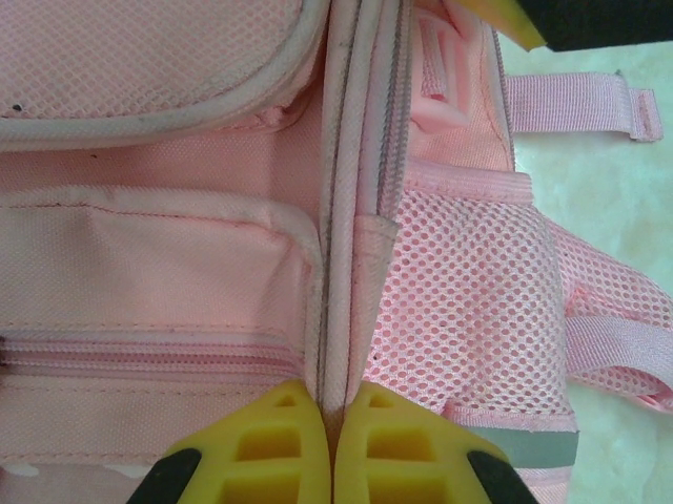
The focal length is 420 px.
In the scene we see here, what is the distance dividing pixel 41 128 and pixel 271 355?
2.95 inches

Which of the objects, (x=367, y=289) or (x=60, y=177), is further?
(x=60, y=177)

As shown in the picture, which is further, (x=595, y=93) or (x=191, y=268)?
(x=595, y=93)

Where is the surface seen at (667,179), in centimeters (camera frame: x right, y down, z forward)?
(16.6, -3.8, 20.1)

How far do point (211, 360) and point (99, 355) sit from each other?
3.0cm

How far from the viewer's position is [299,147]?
0.11 meters

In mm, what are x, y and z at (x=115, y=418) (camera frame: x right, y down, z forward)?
(-59, 45, 114)

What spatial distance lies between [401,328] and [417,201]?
36 mm

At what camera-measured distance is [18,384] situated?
112 mm

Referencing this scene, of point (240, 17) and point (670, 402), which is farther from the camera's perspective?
point (670, 402)

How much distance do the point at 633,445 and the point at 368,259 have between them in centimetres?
18.3

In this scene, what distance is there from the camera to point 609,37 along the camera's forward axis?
81 millimetres

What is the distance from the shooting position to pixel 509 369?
0.363 ft

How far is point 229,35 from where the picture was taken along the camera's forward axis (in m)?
0.09

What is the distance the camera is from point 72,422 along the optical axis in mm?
113

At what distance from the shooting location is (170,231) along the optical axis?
107 mm

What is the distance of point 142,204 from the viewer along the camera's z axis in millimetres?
105
